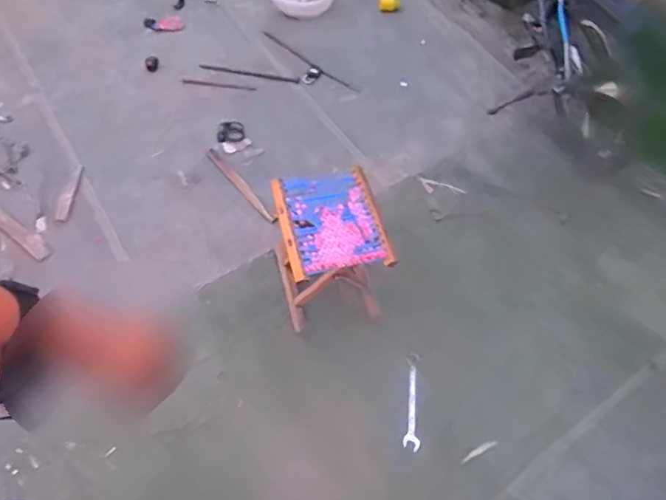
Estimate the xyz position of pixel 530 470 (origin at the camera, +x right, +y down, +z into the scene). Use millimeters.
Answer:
(467, 521, 1210)

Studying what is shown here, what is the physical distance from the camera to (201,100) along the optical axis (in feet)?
6.003

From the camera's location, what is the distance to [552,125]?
5.806 ft

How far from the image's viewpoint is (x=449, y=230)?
5.075 feet

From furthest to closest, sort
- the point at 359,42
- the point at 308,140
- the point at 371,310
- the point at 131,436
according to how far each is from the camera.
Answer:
1. the point at 359,42
2. the point at 308,140
3. the point at 371,310
4. the point at 131,436

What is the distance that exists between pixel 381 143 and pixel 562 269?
70.3 centimetres

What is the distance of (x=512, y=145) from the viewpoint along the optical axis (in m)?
1.742

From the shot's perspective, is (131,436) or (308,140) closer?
(131,436)

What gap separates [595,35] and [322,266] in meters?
1.079

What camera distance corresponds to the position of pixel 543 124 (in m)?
1.782

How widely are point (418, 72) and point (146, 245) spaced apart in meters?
1.175

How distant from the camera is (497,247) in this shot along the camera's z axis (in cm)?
153.3

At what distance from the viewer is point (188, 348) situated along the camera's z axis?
135.0 centimetres

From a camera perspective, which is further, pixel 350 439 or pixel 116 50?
pixel 116 50

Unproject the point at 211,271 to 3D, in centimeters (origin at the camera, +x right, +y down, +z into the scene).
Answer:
(-34.6, 6.1, 145.5)

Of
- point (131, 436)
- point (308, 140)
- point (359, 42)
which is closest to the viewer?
point (131, 436)

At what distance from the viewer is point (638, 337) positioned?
137.9 cm

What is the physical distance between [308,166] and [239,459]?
3.009 feet

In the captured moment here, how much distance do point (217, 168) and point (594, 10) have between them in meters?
1.225

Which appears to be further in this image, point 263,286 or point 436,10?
point 436,10

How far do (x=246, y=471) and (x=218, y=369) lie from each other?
0.257 metres

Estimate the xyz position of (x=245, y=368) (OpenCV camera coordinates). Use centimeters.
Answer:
(-22.6, 30.6, 131.8)

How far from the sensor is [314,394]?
4.280 feet
